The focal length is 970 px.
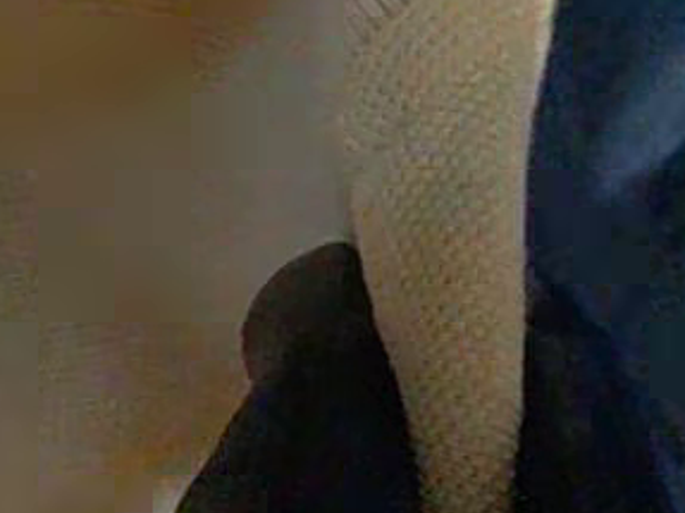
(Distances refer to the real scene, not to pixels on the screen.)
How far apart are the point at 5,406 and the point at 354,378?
0.073 metres

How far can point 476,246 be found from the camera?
66mm

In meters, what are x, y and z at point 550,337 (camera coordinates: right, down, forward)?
(0.014, 0.006, 0.066)

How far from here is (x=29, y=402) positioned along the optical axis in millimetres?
124

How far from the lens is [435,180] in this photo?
0.067 m

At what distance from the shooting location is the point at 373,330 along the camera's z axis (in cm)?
7.0

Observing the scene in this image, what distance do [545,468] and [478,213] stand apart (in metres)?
0.018

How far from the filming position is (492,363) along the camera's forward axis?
0.066m

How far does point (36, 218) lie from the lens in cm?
11.9

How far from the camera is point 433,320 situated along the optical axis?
66mm

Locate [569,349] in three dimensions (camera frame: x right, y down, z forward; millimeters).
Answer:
(15, 6, 65)

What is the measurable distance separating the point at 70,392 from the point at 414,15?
0.254 feet

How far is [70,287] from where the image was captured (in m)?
0.122

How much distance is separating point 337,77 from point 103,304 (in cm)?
6.2

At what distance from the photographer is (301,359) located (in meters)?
0.067

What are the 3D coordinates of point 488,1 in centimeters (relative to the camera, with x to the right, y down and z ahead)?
(1.0, -1.8, 6.7)
